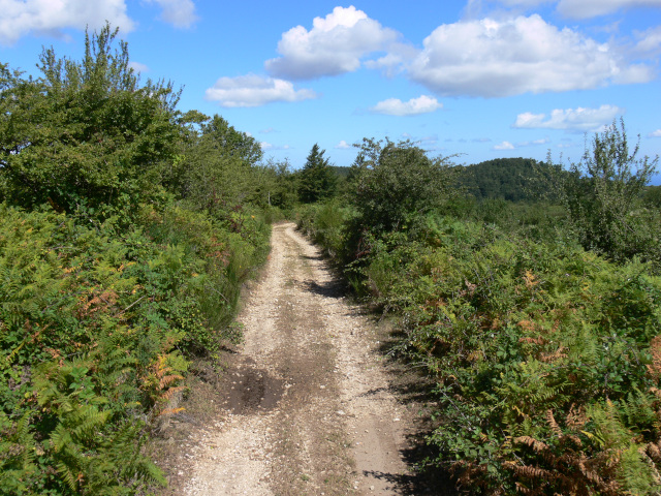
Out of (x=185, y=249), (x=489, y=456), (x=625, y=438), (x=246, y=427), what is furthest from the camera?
(x=185, y=249)

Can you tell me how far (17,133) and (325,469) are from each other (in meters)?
6.86

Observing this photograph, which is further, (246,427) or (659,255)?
(659,255)

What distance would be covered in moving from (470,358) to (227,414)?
2956 mm

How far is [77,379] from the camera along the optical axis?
3299 millimetres

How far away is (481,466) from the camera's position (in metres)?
3.46

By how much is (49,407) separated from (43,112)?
5942 millimetres

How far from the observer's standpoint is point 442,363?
5363 mm

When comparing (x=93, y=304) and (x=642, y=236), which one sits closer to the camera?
(x=93, y=304)

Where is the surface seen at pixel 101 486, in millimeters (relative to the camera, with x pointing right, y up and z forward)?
(-1468, -1528, 2867)

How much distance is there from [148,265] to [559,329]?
4.69 metres

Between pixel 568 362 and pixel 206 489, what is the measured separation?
3.31 m

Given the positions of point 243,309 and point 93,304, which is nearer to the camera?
point 93,304

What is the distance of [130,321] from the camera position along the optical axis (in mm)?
4914

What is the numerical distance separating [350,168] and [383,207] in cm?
243

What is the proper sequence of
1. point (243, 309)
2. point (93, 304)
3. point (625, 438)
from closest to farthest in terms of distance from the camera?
point (625, 438), point (93, 304), point (243, 309)

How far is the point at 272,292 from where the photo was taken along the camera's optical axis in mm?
11469

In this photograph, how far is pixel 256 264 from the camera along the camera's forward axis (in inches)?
521

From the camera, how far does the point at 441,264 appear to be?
7.81 meters

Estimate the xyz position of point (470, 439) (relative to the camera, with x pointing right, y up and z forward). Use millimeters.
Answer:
(1176, -1610, 3754)

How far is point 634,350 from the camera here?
3379mm

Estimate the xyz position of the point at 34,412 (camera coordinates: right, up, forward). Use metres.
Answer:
(-2.11, -1.17, 3.18)

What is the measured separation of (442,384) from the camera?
4.34 meters
